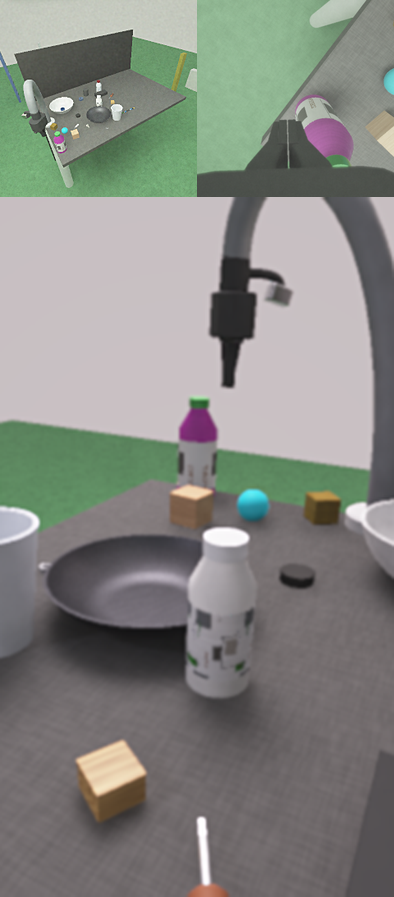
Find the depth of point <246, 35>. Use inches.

44.1

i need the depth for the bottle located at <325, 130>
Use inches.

7.5

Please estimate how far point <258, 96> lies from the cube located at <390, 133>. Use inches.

42.1

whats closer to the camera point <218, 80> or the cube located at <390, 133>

cube located at <390, 133>

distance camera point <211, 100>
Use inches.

49.2

